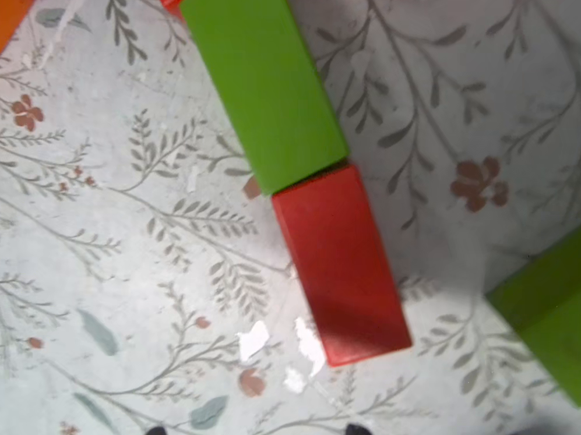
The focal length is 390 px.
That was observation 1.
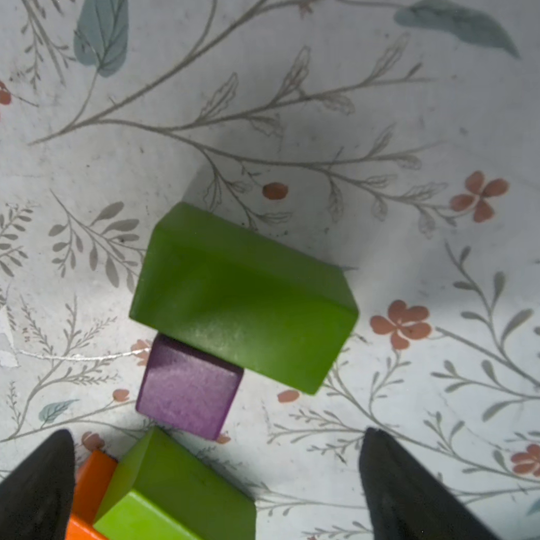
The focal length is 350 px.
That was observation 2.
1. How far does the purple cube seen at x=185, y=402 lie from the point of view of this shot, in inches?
Somewhere near 4.4 inches.
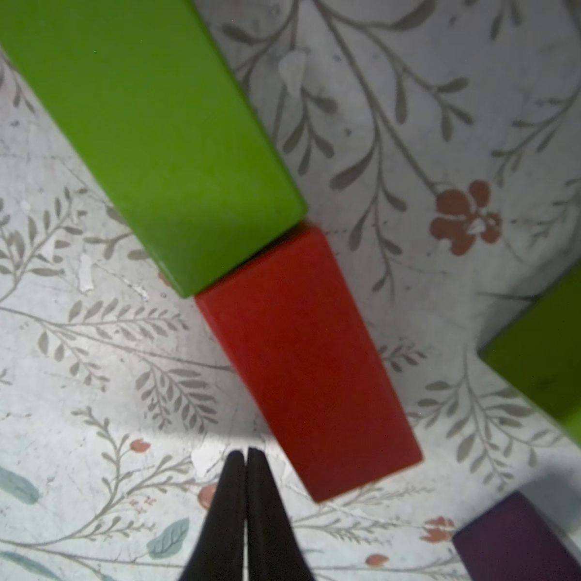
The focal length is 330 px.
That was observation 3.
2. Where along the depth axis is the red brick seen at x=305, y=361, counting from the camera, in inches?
It's roughly 2.7 inches from the lens.
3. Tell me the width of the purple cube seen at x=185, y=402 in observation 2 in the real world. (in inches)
Approximately 1.1 inches.
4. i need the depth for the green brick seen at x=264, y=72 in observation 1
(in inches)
Its depth is about 4.5 inches.
